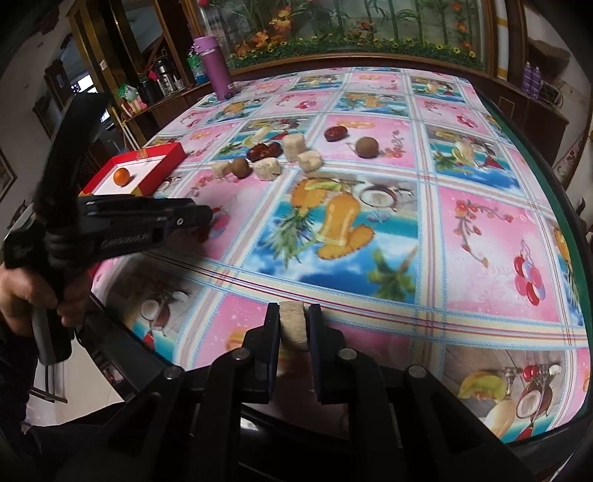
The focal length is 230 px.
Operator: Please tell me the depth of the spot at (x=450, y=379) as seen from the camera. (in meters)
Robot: Maybe 0.087 metres.
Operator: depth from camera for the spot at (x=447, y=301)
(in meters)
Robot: Around 0.115 metres.
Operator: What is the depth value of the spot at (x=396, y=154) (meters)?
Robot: It's about 0.212 metres away.
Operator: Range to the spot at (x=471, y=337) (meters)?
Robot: It's 0.096 metres away.
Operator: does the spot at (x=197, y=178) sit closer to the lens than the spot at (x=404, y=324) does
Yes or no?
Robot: No
